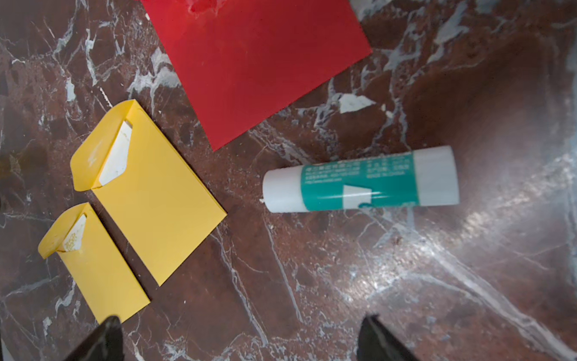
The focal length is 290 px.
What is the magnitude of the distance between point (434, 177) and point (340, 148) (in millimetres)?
48

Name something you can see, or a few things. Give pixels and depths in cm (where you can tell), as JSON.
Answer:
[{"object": "teal label band", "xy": [360, 179]}, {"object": "red paper envelope", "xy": [251, 36], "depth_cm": 16.0}, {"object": "brown marble desk", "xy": [505, 36], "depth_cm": 13.0}]

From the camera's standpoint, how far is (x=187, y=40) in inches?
6.86

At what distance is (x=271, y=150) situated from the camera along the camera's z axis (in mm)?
179

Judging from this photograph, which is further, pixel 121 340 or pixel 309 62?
pixel 309 62

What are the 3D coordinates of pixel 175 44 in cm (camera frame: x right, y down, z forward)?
(-7.6, -8.5, 17.8)

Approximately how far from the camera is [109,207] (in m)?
0.251

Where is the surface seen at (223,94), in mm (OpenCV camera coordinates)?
(-42, -51, 177)

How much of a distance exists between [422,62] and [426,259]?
91 mm

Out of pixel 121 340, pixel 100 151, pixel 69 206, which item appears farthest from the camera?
pixel 69 206

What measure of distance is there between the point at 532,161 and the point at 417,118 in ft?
0.148

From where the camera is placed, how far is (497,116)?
0.454 feet

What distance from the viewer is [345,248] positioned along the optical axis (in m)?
0.179

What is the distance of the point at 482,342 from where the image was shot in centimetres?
16.7

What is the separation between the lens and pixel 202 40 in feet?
0.560

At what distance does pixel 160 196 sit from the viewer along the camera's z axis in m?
0.223

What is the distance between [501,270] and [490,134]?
0.196ft

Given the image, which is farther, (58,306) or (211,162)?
(58,306)
